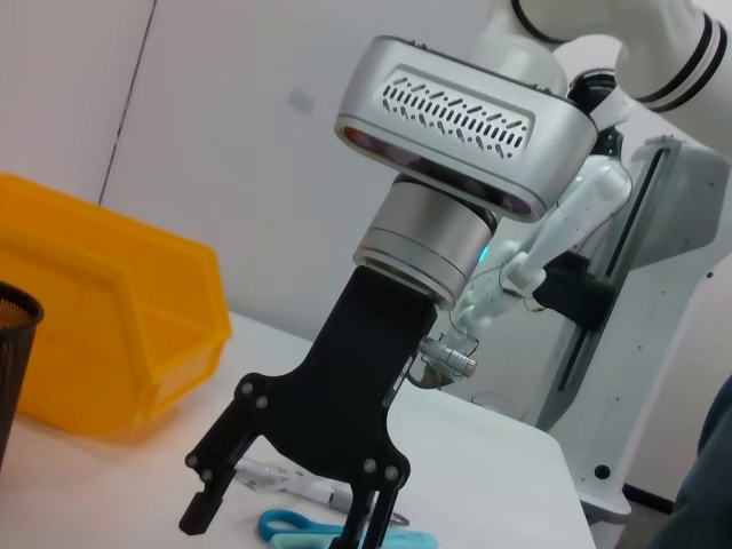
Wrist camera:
If I'm looking through this camera, how far away is the surface at (724, 310)? In inches, please. Just the number.
Answer: 104.0
Estimate the distance from the camera to the surface at (611, 281). In inches, please. Just the number.
Answer: 78.9
Taking 20 inches as the threshold, is the surface at (245, 196) beyond it from the camera? Write 1 for yes and 0 for no.
Answer: 1
